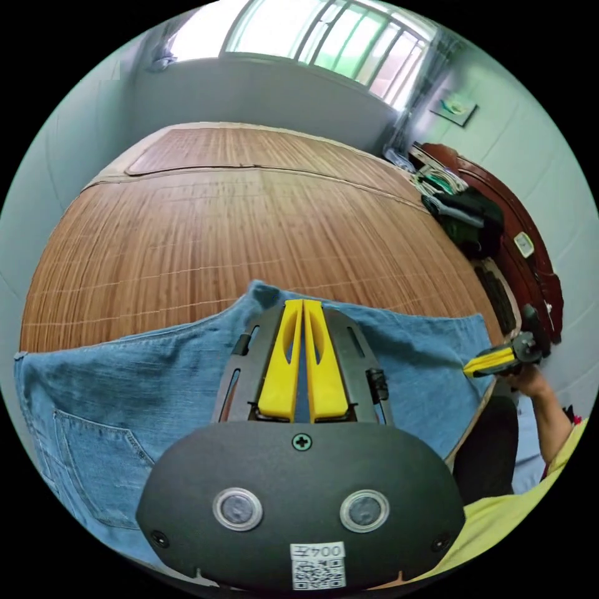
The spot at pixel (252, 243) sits 26.1 cm from the camera.
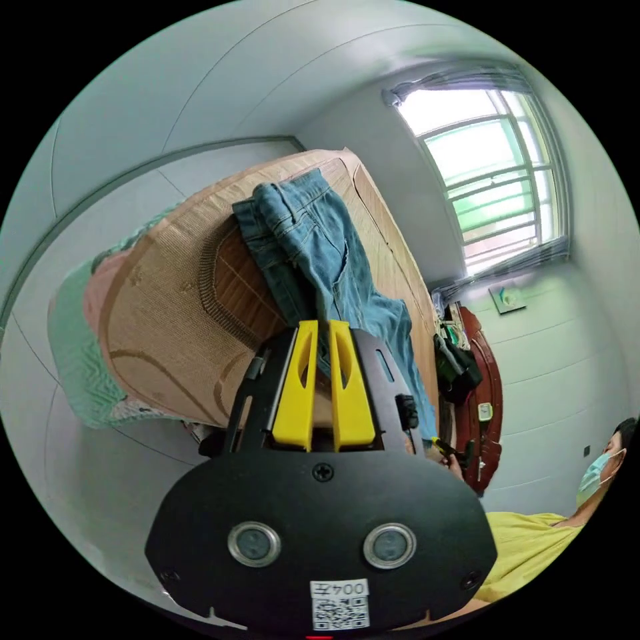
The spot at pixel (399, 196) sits 152.9 cm from the camera.
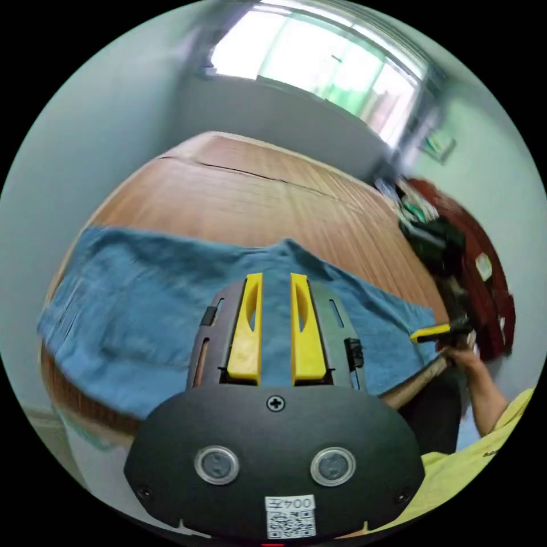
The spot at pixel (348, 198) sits 78.8 cm from the camera.
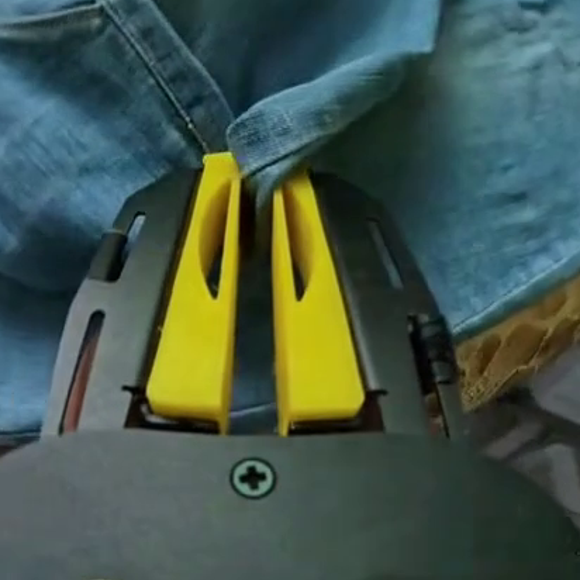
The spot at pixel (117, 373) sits 7.0 cm from the camera.
